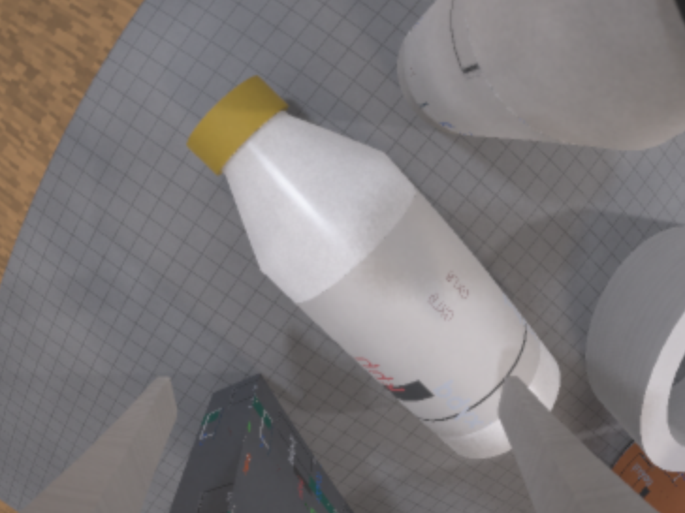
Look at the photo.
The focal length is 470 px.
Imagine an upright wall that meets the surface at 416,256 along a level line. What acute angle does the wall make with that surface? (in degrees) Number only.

60

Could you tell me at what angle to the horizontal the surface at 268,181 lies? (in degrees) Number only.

26

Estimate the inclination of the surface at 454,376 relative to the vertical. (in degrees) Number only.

85

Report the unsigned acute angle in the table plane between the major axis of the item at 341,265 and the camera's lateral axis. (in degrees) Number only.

47

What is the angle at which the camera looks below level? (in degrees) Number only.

75

